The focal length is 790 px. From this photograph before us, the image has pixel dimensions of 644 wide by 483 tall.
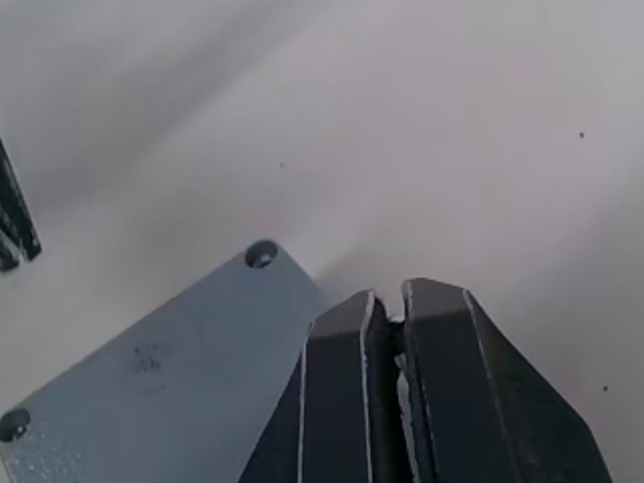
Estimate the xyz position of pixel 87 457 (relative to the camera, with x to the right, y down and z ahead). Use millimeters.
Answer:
(-38, 35, 126)

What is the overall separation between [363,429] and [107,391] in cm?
7.5

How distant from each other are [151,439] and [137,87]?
0.716ft

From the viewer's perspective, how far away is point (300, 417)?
0.250 feet

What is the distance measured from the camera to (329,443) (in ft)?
0.232

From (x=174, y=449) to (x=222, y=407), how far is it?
10 mm

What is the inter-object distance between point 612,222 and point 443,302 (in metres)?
0.133

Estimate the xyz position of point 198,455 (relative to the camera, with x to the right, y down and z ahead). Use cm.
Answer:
(-1.9, 3.4, 12.3)

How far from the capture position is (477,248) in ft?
0.692

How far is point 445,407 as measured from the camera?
7.1cm

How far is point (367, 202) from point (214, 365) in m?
0.110

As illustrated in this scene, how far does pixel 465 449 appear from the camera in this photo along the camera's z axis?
67 millimetres

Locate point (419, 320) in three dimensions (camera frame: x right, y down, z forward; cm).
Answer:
(1.1, 0.9, 8.8)

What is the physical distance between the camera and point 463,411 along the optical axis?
70 mm

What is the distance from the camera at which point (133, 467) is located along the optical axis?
122 millimetres

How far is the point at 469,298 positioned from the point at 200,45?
259 mm

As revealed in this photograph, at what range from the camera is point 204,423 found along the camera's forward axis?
12.7 cm

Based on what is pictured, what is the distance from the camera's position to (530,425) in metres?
0.069
